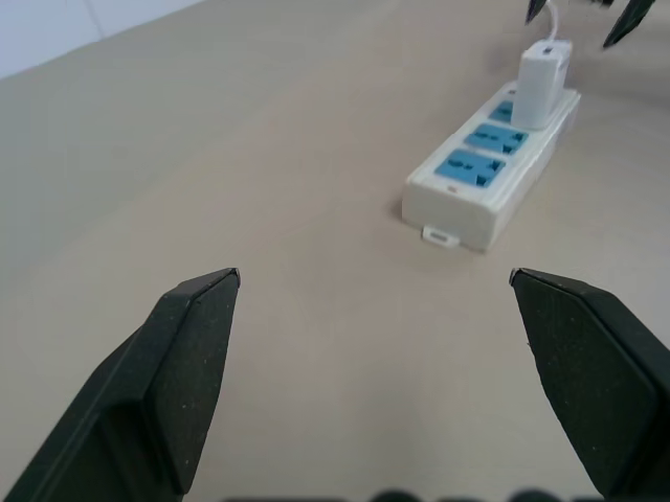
how far away is the strip at (477, 174) from the charger at (541, 84)
Roughly is fine. -> 3 inches.
Depth of the charger at (541, 84) from the viewer? Roughly is fine. -> 11 inches.
Of pixel (359, 314) and pixel (82, 17), which is a longer way from the camera? -> Pixel (82, 17).
Give me the range from the camera to the strip at (477, 174). Roughly is fine. -> 10 inches.
